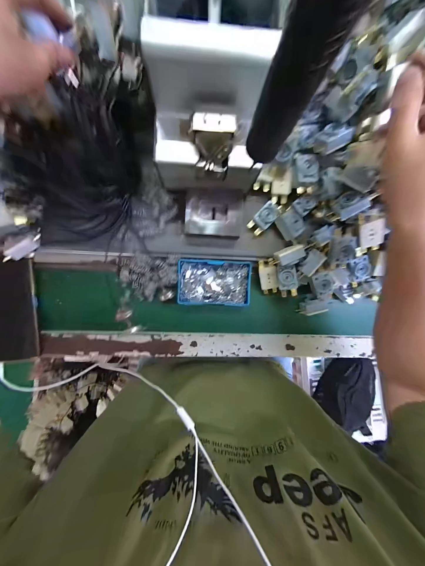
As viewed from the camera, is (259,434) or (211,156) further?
(259,434)

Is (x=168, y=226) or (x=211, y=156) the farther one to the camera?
(x=168, y=226)

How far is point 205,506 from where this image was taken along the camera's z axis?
18.2 centimetres

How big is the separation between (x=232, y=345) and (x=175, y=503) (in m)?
0.207

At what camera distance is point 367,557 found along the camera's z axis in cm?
15.4

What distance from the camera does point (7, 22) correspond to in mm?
148

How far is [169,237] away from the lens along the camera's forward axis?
31.8cm

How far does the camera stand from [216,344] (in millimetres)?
357

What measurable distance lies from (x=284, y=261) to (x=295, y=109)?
0.596 feet

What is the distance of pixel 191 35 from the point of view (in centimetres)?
18.4

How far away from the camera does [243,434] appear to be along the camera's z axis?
289 mm

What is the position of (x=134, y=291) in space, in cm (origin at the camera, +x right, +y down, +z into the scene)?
(-12.7, 1.5, 34.0)

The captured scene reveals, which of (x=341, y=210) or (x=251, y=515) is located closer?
(x=251, y=515)

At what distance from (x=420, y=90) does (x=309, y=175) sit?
12.4cm

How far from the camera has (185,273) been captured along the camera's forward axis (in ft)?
1.106

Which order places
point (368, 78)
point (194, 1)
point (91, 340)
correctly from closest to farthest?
1. point (194, 1)
2. point (368, 78)
3. point (91, 340)

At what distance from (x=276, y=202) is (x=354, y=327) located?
0.863 feet

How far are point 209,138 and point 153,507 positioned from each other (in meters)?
0.358

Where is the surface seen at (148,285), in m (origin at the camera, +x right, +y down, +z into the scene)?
(-0.101, 0.003, 0.332)

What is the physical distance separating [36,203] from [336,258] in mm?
412

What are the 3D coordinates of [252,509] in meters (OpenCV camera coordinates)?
(0.035, 0.198, 0.184)

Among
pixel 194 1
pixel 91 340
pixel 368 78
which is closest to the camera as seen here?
pixel 194 1

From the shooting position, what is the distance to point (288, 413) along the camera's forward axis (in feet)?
0.989
